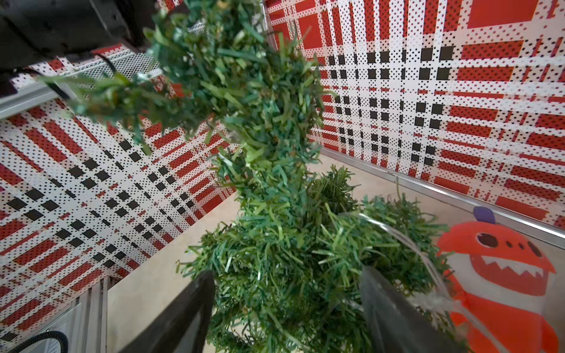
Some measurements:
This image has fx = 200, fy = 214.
Where's the orange monster toy relative to the claw, left or right? Tell me briefly. Right, that's it.
Forward distance along the tool axis, fingertips to the orange monster toy? Tell me briefly. 11.2 centimeters in the pointing direction.
